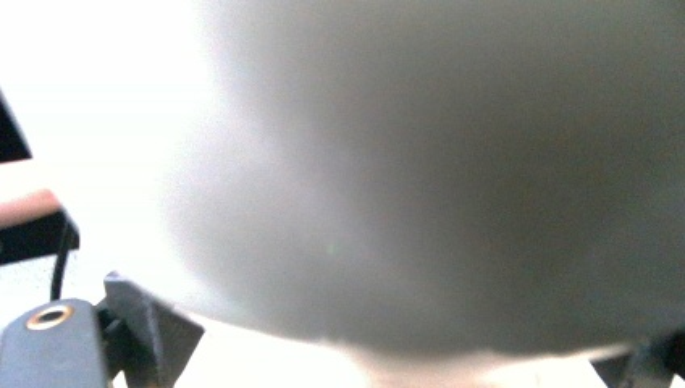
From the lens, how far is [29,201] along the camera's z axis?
34.0 centimetres

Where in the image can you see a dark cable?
(58, 259)

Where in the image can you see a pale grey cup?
(453, 177)
